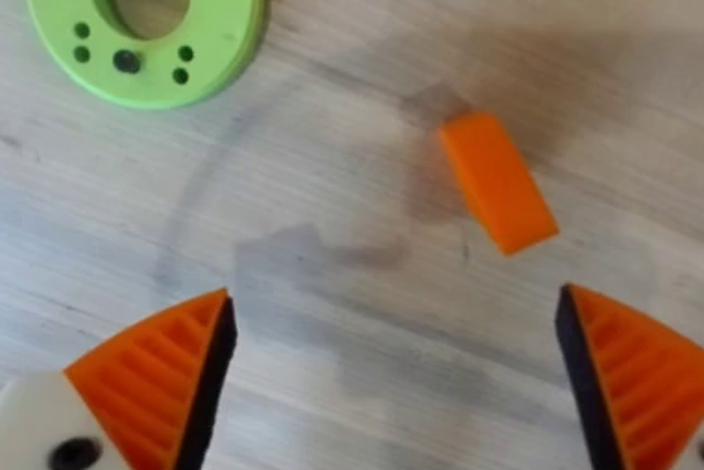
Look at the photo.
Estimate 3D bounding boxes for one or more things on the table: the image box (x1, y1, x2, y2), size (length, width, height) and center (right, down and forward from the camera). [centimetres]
orange rectangular block: [438, 111, 560, 255], [4.1, 2.3, 8.6], [4.8, -2.4, 25.4] cm

